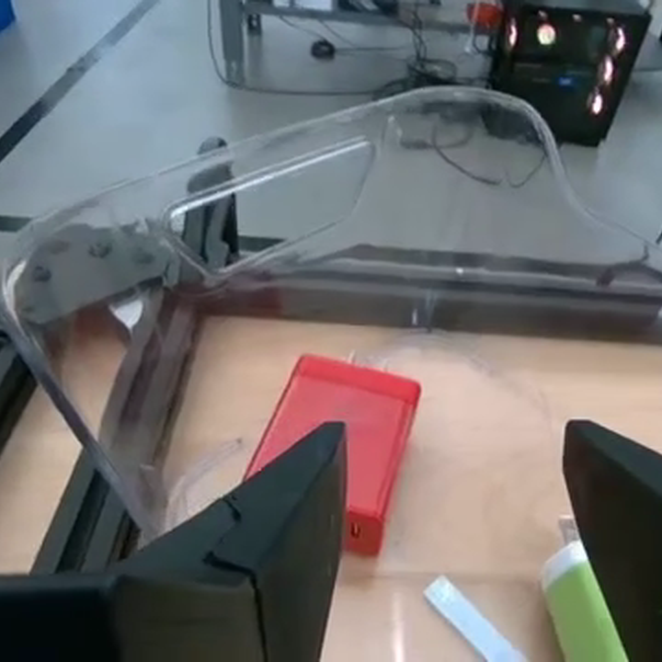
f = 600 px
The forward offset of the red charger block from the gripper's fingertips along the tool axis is nine centimetres.
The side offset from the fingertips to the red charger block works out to three centimetres to the left.
